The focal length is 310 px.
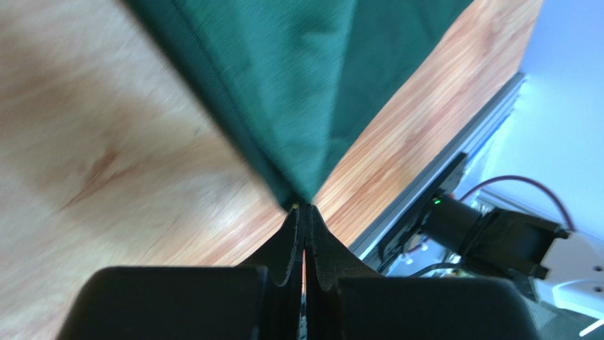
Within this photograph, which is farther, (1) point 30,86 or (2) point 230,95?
(2) point 230,95

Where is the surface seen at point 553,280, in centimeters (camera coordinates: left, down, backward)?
(-22.8, 9.9, -28.0)

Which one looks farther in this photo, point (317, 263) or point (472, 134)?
point (472, 134)

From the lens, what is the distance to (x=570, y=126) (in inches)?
20.14

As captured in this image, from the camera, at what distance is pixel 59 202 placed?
99mm

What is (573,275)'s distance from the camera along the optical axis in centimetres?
27.3

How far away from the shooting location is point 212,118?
12.6 cm

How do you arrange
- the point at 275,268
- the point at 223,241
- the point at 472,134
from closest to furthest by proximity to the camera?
the point at 275,268 → the point at 223,241 → the point at 472,134

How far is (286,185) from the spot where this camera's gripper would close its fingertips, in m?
0.027

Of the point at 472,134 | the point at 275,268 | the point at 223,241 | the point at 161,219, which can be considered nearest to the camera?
the point at 275,268

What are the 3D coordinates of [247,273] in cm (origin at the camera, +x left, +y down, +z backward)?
(0.6, 1.1, -3.3)

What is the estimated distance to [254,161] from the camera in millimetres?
150

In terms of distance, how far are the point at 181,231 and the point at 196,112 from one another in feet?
0.189

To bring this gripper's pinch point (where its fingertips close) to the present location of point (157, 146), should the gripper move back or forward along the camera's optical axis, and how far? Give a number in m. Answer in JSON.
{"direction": "back", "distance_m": 0.035}

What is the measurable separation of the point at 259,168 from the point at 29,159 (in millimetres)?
87

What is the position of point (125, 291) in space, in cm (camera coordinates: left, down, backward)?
(1.9, 1.2, -3.1)

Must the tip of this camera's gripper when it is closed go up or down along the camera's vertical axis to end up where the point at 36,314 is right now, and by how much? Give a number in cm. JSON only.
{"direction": "down", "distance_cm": 3.4}

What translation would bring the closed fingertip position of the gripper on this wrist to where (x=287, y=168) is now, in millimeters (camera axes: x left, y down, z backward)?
(9, -21, -14)

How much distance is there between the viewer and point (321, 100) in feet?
0.532

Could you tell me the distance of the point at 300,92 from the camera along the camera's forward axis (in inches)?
5.89

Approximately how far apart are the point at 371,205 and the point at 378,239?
0.075 meters

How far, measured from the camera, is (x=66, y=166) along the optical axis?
0.315 ft

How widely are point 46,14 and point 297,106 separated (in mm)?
98

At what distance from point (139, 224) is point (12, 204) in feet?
0.134

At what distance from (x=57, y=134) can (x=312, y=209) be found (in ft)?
0.310

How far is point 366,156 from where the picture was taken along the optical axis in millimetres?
240

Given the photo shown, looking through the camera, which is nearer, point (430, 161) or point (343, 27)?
point (343, 27)
